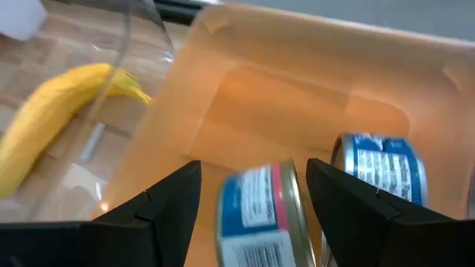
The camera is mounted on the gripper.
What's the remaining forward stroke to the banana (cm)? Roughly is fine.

Around 12 centimeters.

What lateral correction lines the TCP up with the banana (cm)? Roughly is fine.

19 centimeters to the left.

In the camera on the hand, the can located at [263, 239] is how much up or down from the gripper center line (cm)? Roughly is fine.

3 centimeters down.

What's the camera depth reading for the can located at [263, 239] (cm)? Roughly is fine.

Around 11 centimeters.

